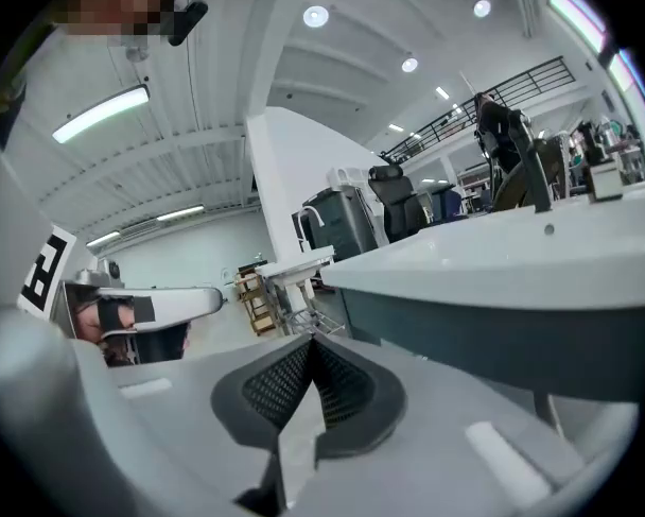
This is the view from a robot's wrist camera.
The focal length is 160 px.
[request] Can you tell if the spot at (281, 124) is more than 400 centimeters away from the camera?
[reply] no
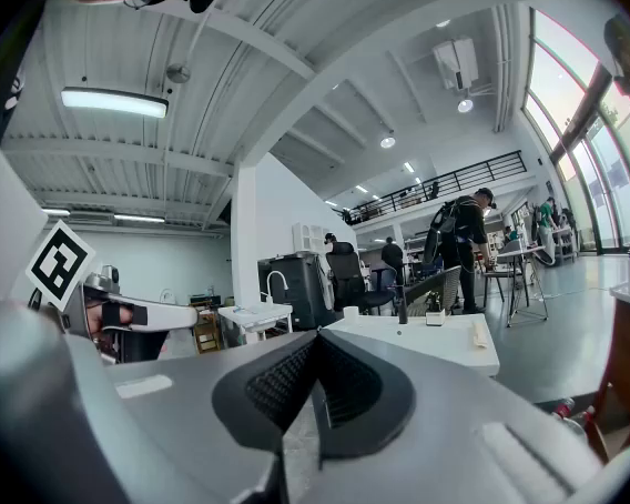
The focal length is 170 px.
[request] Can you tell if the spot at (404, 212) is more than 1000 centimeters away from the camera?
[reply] no
